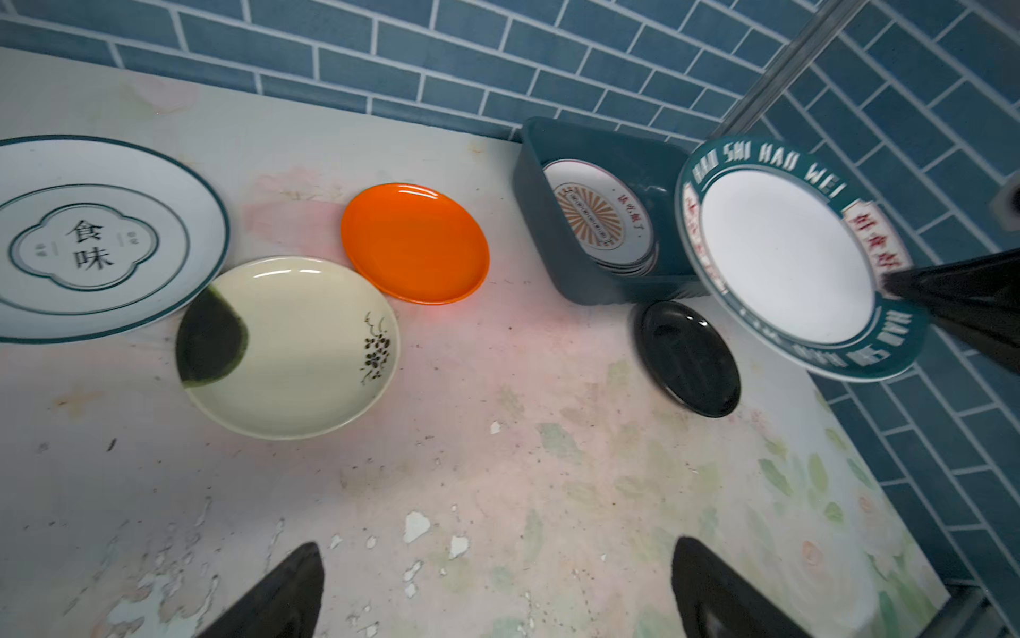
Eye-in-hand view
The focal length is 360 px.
Q: Width across the orange plate seen at (416, 246), please.
A: 152 millimetres
Q: Check which of the white teal-rimmed plate seen at (791, 246) and the cream plate seen at (288, 337) is farther from the camera.
A: The cream plate
Q: If I'm looking through this camera, how far away is the orange plate seen at (416, 246)?
A: 382 millimetres
